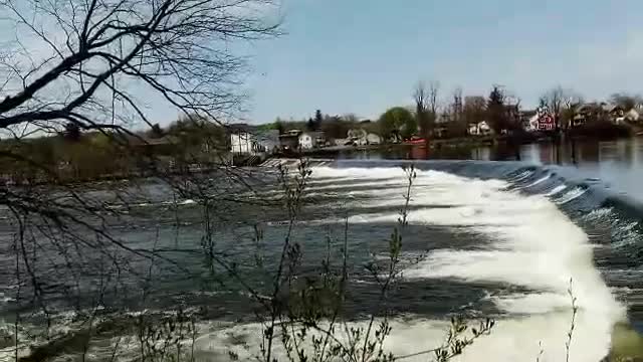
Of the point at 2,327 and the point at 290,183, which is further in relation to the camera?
the point at 2,327

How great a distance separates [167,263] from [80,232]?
0.72m

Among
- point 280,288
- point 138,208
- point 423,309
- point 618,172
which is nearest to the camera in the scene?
point 280,288

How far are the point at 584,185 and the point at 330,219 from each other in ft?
25.3

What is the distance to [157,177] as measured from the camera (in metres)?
3.31

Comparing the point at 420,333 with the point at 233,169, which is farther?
the point at 420,333

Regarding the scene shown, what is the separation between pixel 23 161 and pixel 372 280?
25.9ft

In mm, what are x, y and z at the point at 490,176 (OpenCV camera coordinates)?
(7186, -192, 30219)

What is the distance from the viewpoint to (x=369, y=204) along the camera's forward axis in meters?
23.2

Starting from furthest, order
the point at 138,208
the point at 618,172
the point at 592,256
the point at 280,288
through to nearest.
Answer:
the point at 618,172
the point at 592,256
the point at 138,208
the point at 280,288

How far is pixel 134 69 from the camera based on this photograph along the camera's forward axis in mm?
3707

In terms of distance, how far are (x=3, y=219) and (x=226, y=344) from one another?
14.7 ft

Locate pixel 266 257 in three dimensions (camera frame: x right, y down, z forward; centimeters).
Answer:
(-93, 130, 1206)

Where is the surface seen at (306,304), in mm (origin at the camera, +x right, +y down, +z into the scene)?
(-53, 448, 2590)

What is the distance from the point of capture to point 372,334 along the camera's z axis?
25.0 feet

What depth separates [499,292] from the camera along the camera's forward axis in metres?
10.0

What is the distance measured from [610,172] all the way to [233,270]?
1137 inches

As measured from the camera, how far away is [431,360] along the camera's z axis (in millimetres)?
7074

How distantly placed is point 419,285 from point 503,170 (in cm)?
2109

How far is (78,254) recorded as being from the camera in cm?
380

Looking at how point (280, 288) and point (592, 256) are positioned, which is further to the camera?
point (592, 256)

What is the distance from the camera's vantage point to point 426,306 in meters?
9.38

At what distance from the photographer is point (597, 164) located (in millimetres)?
35469
